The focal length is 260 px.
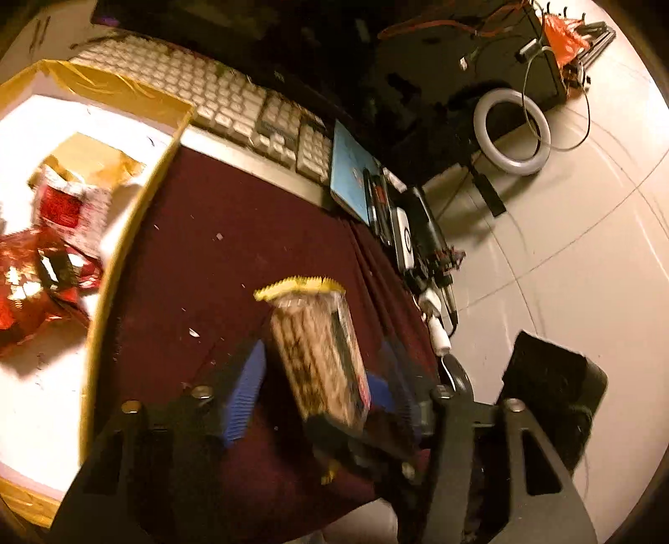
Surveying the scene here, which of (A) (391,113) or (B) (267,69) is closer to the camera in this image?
(B) (267,69)

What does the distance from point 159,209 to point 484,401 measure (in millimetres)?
464

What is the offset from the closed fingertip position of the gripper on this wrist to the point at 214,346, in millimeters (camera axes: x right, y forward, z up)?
(-69, 19, -11)

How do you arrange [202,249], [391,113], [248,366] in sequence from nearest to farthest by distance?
[248,366] → [202,249] → [391,113]

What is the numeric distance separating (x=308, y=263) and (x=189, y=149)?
0.172 meters

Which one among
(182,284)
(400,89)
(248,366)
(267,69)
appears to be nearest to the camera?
(248,366)

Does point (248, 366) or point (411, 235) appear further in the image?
point (411, 235)

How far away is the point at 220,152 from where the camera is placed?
0.785 feet

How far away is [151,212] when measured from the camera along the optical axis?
0.159 metres

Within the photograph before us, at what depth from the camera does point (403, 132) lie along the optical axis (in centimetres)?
38.1

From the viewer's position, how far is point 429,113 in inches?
13.33

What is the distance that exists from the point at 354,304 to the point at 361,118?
1.003 feet

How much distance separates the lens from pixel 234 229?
0.208 m

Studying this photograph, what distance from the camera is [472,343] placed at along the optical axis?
353 millimetres

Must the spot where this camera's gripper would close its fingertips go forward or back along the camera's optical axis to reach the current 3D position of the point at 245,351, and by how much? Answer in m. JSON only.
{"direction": "back", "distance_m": 0.032}

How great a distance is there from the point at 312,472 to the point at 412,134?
48.1cm

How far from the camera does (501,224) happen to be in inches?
14.17

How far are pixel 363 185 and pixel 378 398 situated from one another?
0.319 m

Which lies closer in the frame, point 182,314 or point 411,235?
point 182,314

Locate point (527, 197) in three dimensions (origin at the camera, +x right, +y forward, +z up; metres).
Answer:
(0.351, 0.323, 0.133)

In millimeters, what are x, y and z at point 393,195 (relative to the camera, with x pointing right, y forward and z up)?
(123, 421, 138)

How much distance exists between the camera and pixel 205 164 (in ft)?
0.721

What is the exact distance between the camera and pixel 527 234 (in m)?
0.316

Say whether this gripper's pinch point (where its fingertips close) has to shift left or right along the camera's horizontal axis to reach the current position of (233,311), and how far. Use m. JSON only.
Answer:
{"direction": "left", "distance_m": 0.062}

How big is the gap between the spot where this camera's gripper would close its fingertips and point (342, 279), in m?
0.150

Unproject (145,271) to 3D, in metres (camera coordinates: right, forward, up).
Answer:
(-0.114, 0.138, 0.002)

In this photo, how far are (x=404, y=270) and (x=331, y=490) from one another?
27.8cm
